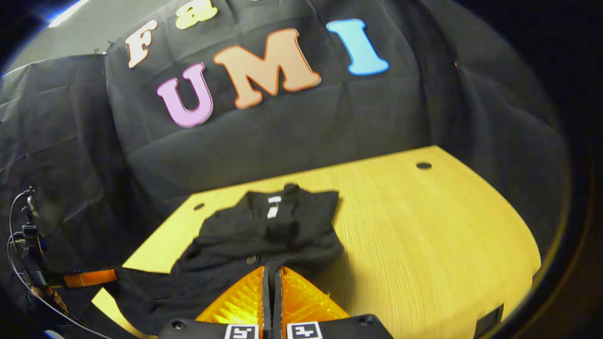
Prompt: Estimate how far from the lens the point at column 190, row 50 is.
Response: 26.5 in

Prompt: Estimate how far from the lens the point at column 347, row 224 is.
Response: 18.0 in

Prompt: Estimate how far from the lens the point at column 392, row 64 is.
Response: 25.8 in

